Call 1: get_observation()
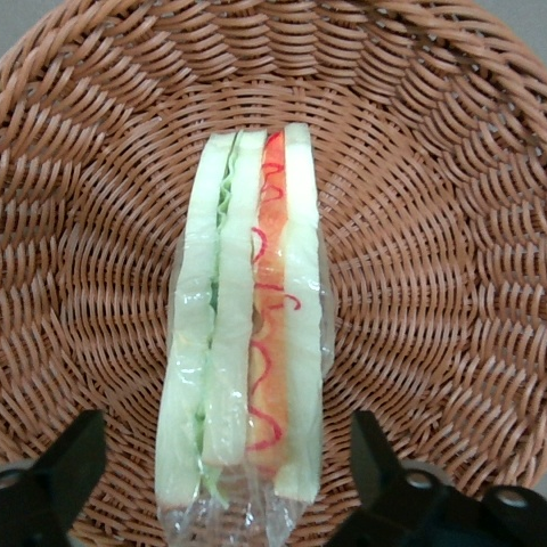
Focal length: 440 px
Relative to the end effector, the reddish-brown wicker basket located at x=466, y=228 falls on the right.
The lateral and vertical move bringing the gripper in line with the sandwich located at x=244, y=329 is 0.006 m right and 0.039 m up.
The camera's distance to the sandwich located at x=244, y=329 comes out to 0.142 m.
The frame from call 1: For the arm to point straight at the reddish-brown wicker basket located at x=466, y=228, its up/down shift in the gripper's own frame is 0.067 m up.
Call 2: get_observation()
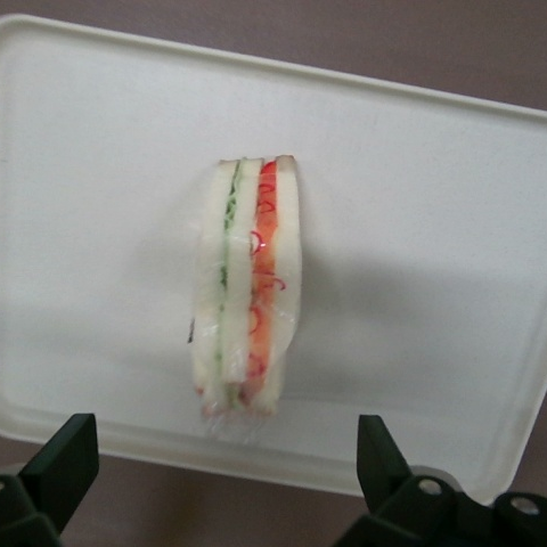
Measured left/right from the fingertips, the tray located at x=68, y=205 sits 0.108 m left.
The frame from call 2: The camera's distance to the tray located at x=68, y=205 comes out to 0.272 m.
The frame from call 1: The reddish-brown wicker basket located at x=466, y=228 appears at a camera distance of 0.221 m.
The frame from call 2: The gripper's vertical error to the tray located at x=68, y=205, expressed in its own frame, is 0.079 m up.
